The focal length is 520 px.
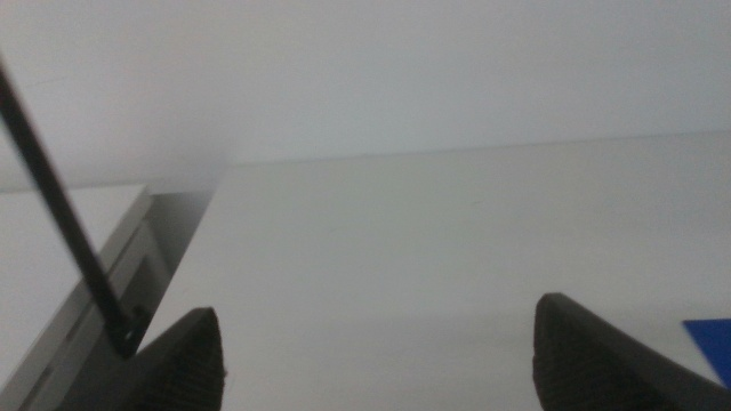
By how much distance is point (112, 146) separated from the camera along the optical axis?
2.114 ft

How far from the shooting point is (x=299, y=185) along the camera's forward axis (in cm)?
62.1

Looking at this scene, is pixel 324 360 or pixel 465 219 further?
pixel 465 219

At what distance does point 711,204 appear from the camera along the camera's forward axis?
0.511m

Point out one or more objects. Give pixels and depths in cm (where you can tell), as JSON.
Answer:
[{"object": "mat", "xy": [711, 339], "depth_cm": 36.5}, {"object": "thin black cable", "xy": [57, 194]}]

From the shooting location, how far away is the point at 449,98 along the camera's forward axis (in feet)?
2.000

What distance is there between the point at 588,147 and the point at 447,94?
195 mm

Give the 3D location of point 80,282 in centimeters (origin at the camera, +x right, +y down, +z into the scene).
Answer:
(-26.0, 7.0, 47.5)

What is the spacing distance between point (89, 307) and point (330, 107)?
329mm

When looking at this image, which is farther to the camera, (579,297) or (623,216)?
(623,216)

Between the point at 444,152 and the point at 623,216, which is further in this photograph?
the point at 444,152

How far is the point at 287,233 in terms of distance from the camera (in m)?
0.528

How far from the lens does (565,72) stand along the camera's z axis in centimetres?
59.4

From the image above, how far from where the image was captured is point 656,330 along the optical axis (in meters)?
0.378

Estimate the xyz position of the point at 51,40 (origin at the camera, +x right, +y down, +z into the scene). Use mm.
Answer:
(-347, -183, 575)

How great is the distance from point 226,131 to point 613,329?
23.25 inches

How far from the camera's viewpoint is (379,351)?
1.257 feet

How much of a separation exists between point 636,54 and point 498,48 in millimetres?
156
